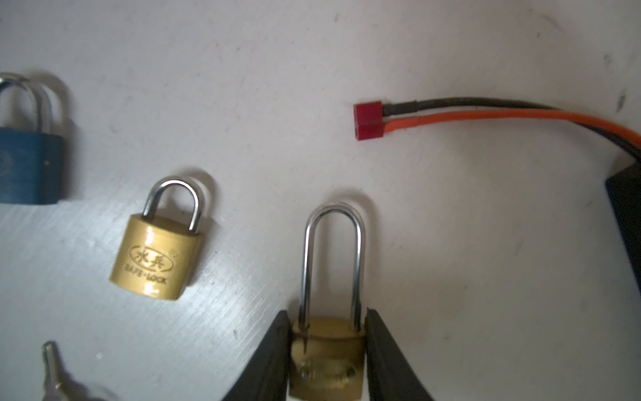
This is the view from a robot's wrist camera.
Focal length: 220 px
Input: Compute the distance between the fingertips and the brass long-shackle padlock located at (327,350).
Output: 0.011 metres.
